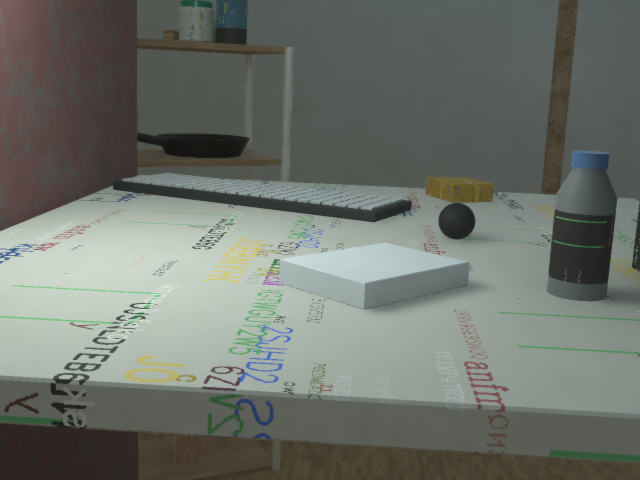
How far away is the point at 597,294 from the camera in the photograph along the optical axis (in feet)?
2.28

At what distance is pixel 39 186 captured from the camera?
3.302 ft

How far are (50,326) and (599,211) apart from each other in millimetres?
446

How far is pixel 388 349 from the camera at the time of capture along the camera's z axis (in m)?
0.55

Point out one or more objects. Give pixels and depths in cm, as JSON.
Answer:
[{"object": "ball", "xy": [456, 221], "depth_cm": 92.6}]

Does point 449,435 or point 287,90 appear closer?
point 449,435

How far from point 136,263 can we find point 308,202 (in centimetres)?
37.3

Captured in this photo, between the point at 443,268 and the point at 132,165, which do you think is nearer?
the point at 443,268

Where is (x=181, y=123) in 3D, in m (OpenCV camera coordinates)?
(-0.842, -0.708, 4.925)

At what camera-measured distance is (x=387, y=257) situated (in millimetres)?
732

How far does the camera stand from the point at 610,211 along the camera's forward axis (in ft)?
2.25

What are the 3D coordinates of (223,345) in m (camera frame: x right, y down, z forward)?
(-0.065, 0.071, 0.542)

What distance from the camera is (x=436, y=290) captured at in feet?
2.30

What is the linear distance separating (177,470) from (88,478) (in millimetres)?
927

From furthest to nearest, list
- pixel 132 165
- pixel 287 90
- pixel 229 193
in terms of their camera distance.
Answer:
pixel 287 90 > pixel 132 165 > pixel 229 193

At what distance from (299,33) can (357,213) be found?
3.72 metres

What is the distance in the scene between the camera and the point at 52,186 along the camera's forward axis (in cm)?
104.9

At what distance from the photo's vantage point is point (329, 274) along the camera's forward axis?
664mm
